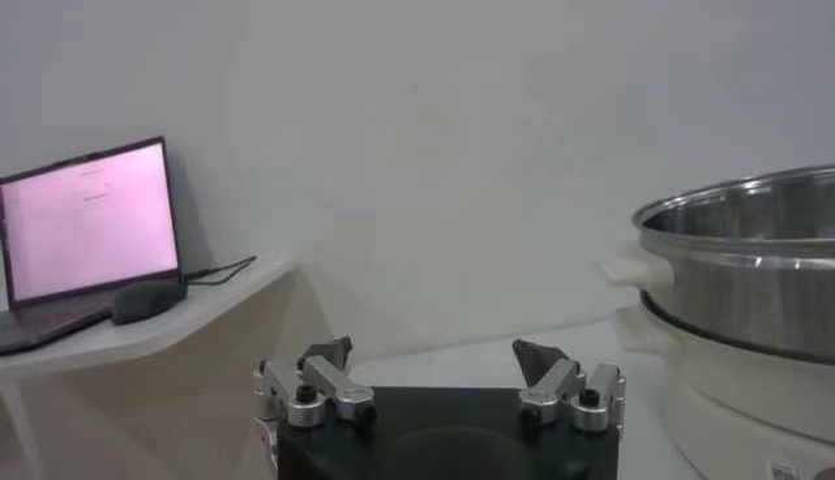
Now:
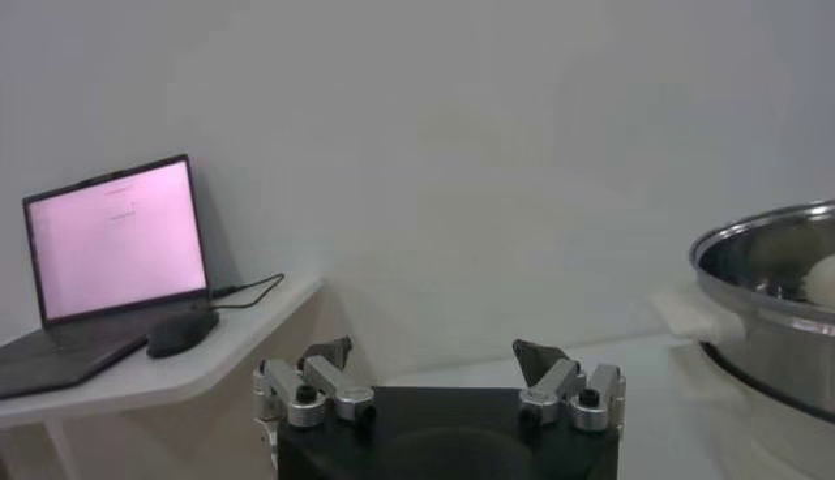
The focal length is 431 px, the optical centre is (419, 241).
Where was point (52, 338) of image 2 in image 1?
[17, 315]
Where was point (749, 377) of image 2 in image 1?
[679, 320]
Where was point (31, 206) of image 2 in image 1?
[4, 187]
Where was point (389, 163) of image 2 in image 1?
[361, 148]
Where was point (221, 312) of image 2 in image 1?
[189, 288]
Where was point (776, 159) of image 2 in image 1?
[728, 148]
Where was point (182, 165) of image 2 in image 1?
[158, 147]
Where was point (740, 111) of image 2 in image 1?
[693, 102]
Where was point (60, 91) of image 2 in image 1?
[38, 73]
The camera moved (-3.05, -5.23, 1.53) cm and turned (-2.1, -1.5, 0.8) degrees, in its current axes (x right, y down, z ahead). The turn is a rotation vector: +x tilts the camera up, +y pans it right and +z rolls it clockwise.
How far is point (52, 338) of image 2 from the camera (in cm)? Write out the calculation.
Same point in image 1: (17, 315)
Lens distortion: small
Corrected for the turn = (17, 315) rotated by (2.1, 1.5, -0.8) degrees = (41, 303)
Shift in y = 303 - 338 = -35 px
Pixels from centre = 303 - 241 = 62 px
Depth = (focal length * move down - pixels from centre * move ahead) / shift = (431 * (-5.23) - 62 * 1.53) / (-35) = (-2254.13 - 94.86) / (-35) = -2348.99 / (-35) = 67.1 cm
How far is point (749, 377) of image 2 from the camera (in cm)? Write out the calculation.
Same point in image 1: (679, 320)
Lens distortion: small
Corrected for the turn = (679, 320) rotated by (2.1, 1.5, -0.8) degrees = (694, 301)
Shift in y = 301 - 377 = -76 px
Pixels from centre = 301 - 241 = 60 px
Depth = (focal length * move down - pixels from centre * move ahead) / shift = (431 * (-5.23) - 60 * 1.53) / (-76) = (-2254.13 - 91.8) / (-76) = -2345.93 / (-76) = 30.9 cm
